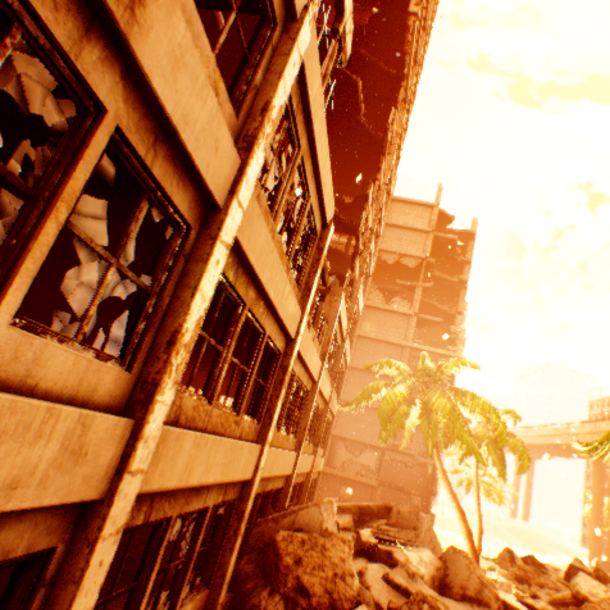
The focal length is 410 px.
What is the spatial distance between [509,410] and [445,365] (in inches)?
356

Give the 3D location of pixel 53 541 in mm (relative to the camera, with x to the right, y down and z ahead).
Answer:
(-1964, 1868, 3332)

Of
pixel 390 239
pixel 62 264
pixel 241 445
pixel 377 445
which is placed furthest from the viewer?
pixel 390 239

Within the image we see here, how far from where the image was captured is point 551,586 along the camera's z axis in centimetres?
1790

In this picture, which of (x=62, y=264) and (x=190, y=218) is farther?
(x=62, y=264)

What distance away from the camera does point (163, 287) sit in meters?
4.14

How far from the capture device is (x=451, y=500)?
1890cm

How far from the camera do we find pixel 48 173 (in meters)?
2.74

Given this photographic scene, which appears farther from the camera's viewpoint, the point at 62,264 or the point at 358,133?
the point at 358,133

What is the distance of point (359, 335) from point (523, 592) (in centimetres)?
2375

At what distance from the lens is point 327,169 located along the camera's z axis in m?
8.90

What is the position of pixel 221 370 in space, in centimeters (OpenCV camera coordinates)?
(-118, 96, 598)

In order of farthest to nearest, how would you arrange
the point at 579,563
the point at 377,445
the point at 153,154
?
the point at 377,445 > the point at 579,563 > the point at 153,154

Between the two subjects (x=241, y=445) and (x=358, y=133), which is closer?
(x=241, y=445)

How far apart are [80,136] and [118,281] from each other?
24.2 feet

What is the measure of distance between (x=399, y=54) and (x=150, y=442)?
2776 centimetres

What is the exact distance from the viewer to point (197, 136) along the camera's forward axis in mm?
3884

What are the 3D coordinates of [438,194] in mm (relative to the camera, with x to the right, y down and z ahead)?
(14301, -11637, 42724)

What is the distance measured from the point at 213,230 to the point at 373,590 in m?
8.67

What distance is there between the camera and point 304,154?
752 centimetres

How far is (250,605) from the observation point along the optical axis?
27.1 feet

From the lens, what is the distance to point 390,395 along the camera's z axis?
66.1 feet

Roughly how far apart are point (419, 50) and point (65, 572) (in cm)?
3002
